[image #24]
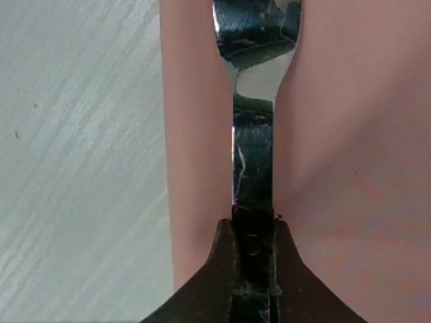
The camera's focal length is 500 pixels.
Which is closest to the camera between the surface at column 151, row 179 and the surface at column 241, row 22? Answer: the surface at column 241, row 22
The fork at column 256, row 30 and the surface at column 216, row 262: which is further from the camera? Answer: the fork at column 256, row 30
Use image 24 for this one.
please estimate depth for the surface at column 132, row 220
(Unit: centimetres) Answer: 17.2 cm
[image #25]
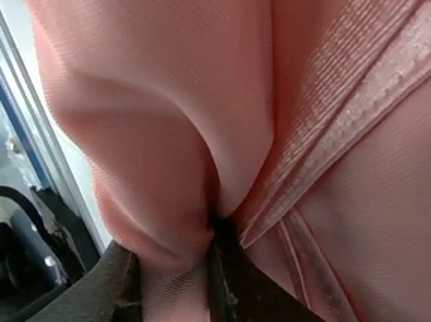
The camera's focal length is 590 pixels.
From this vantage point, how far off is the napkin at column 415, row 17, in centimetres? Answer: 6.9 cm
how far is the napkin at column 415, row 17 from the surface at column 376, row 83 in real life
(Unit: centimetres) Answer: 1.2 cm
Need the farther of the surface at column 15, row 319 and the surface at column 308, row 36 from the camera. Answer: the surface at column 15, row 319
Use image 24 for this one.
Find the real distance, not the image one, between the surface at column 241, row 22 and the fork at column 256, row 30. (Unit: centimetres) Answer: 0.5 cm
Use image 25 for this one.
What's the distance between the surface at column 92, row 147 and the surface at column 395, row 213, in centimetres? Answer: 5.5 cm
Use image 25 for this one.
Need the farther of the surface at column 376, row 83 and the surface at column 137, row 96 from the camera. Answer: the surface at column 137, row 96
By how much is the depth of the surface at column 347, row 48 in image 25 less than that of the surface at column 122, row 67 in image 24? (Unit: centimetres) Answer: 7.4 cm
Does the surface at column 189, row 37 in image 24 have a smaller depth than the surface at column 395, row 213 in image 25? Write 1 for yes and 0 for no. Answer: 0
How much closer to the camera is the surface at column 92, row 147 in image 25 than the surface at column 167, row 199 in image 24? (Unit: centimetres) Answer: 5.7 cm
